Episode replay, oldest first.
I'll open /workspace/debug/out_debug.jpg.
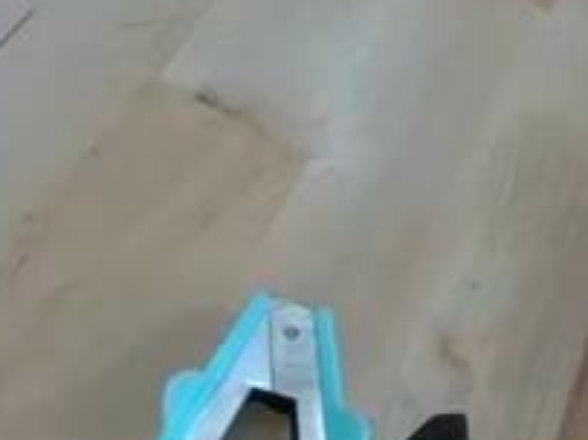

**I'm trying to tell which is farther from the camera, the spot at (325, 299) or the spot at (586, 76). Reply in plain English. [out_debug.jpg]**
The spot at (586, 76), by depth.

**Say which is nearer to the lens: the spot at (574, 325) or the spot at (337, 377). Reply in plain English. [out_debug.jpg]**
Going with the spot at (337, 377).

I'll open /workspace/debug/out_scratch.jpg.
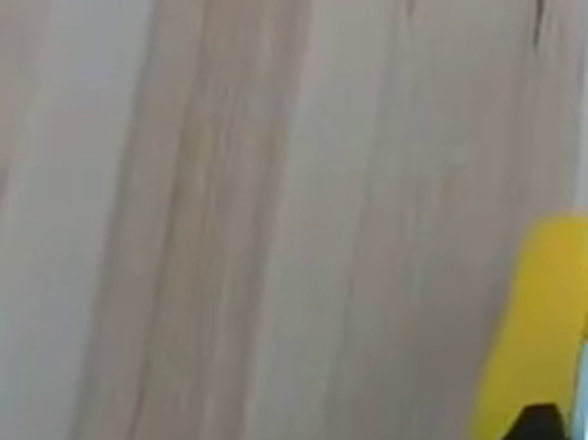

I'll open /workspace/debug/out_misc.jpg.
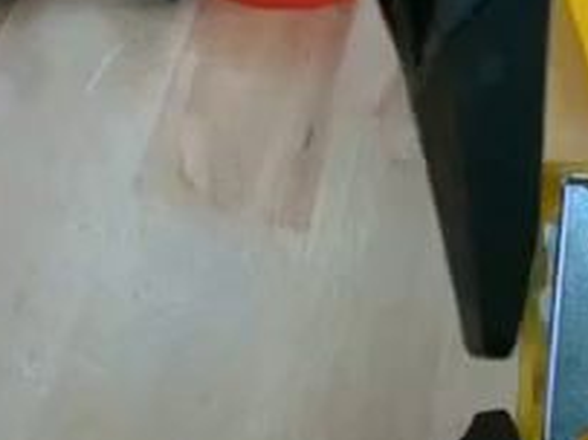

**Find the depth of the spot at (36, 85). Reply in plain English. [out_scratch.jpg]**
The camera is 14.2 cm from the spot at (36, 85).

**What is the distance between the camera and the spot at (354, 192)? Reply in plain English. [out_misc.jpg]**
That's 25.5 cm.

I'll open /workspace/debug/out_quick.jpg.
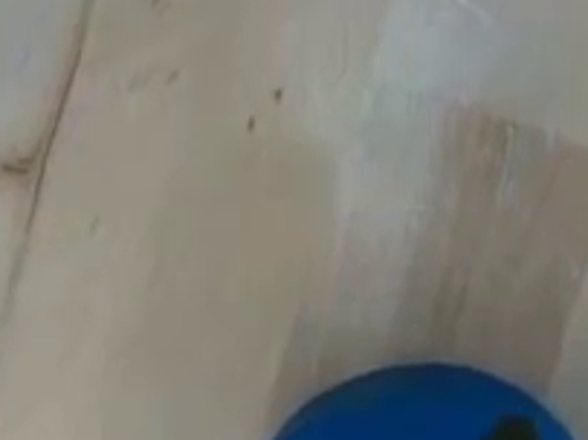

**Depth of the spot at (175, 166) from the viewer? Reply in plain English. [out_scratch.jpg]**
Its depth is about 13.2 cm.

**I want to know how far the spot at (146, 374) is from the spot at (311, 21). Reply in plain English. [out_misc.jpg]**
Roughly 13.1 cm in a straight line.

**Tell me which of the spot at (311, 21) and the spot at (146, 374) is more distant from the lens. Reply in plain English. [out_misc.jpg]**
I think the spot at (311, 21).

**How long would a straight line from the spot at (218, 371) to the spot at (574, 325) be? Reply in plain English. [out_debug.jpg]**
I'd say 9.9 cm.

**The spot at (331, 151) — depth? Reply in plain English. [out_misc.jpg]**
About 26.4 cm.

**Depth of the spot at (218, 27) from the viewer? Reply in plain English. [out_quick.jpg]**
The spot at (218, 27) sits about 16.0 cm away.

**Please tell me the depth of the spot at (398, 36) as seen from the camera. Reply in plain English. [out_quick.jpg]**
It's about 15.3 cm away.

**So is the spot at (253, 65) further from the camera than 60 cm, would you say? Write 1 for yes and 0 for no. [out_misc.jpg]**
0

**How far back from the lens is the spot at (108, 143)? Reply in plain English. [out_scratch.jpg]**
It's roughly 13.6 cm from the lens.

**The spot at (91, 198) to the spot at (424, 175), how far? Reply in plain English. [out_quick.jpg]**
I'd say 5.4 cm.

